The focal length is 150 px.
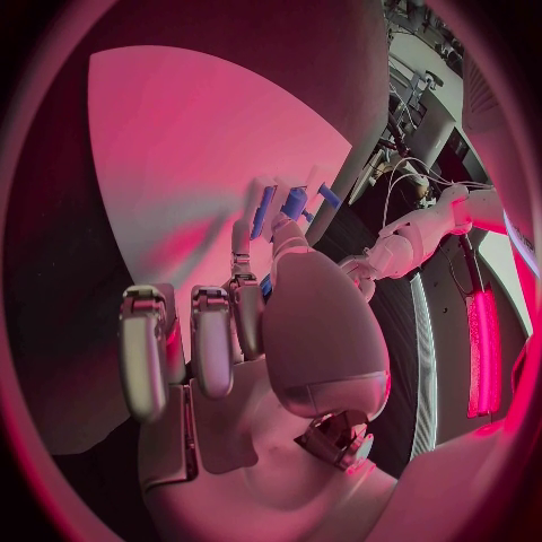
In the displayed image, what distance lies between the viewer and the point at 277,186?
13.4 centimetres

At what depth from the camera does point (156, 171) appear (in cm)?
5.9

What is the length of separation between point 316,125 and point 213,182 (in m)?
0.126

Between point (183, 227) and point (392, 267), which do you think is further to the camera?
point (392, 267)

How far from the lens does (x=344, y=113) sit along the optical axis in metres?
0.157

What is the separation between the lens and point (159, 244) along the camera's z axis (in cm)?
8.7

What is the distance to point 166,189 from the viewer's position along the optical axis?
0.070 meters

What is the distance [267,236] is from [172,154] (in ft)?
0.427

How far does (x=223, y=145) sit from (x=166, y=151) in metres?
0.036

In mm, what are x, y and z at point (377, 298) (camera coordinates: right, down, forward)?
(1364, 276, 1567)

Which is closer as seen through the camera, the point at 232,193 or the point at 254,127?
the point at 254,127

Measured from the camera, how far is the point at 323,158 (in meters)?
0.194

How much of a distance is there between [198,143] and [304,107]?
0.101 m

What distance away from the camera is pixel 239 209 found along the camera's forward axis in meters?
0.134

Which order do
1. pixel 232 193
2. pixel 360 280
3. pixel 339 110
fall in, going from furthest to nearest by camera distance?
pixel 360 280 → pixel 339 110 → pixel 232 193

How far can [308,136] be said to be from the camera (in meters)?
0.135

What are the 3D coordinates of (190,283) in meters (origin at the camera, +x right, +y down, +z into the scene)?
(-0.078, 0.011, 0.143)

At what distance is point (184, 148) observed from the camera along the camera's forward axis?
64 mm

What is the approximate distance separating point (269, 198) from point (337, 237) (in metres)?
1.832

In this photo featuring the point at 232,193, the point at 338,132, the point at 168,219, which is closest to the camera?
the point at 168,219

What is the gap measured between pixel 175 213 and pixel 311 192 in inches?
7.86

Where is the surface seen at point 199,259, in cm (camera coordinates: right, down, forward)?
(-6.2, -0.9, 13.2)
